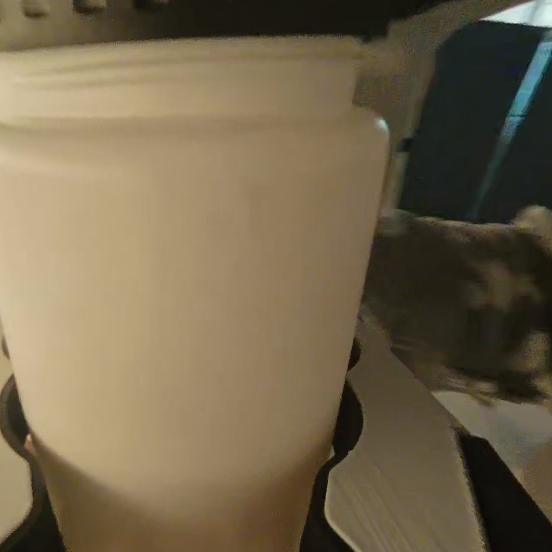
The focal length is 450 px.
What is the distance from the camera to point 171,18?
0.167ft

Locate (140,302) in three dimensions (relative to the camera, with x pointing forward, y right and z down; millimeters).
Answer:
(58, -18, 4)

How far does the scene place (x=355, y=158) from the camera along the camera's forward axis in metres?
0.064

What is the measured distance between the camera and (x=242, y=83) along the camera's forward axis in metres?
0.055

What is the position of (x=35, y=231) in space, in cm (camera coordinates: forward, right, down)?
(5.6, -3.1, -0.6)

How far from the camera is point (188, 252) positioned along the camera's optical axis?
0.056m

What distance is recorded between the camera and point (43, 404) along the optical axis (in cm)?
6.9

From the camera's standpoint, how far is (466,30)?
4.091 meters

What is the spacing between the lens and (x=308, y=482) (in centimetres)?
8.7

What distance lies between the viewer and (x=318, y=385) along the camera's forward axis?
7.7cm

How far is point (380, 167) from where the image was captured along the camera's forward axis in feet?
0.232
